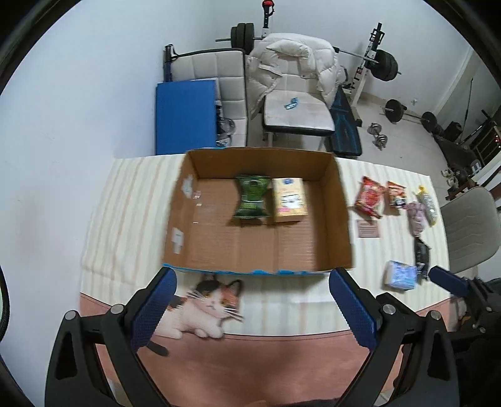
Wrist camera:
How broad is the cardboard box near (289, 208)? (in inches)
Approximately 2.7 in
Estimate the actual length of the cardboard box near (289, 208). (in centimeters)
Approximately 9.9 cm
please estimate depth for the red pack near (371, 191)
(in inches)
Approximately 17.4 in
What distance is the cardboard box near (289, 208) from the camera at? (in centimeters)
Approximately 39.5 cm
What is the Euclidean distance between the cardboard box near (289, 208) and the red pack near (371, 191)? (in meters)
Approximately 0.252 m
